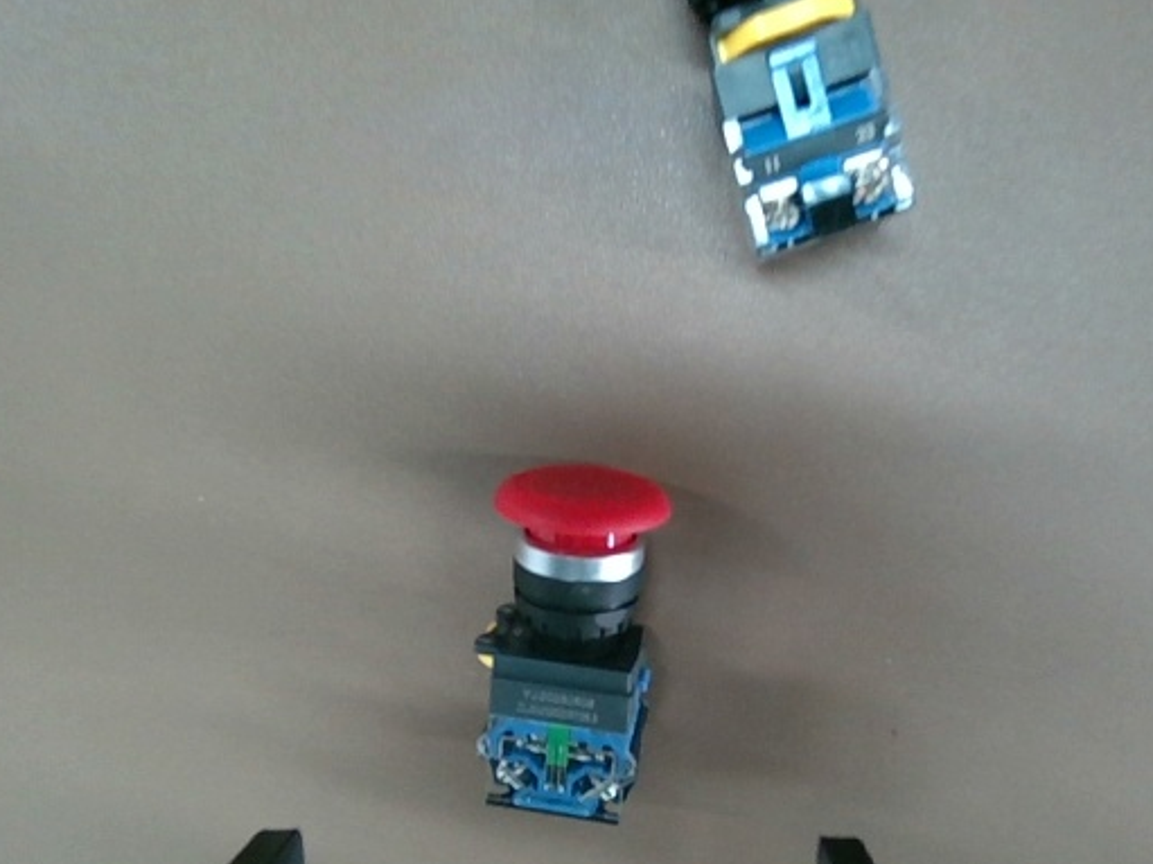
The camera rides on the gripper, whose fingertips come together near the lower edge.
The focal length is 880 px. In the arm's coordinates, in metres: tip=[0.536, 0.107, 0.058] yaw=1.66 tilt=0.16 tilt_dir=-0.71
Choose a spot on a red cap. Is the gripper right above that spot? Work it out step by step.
Red cap: pixel (571, 508)
Where the gripper would land: (596, 763)
Error right in the picture ≈ -0.004 m
Error up in the picture ≈ 0.061 m
Picture right, in the arm's axes = (cos(yaw), sin(yaw)) = (cos(1.66), sin(1.66)) = (-0.089, 0.996)
Picture up, in the arm's axes = (-sin(yaw), cos(yaw)) = (-0.996, -0.089)
Move = error right × picture right + error up × picture up = -0.004 × (-0.089, 0.996) + 0.061 × (-0.996, -0.089) = (-0.060, -0.009) m
Target = tip + move = (0.536, 0.107) + (-0.060, -0.009) = (0.476, 0.098) m
Distance to move = √((-0.060)² + (-0.009)²) = 0.061 m
Lined up (within 0.02 m)? 0.061 ≥ 0.02, so no
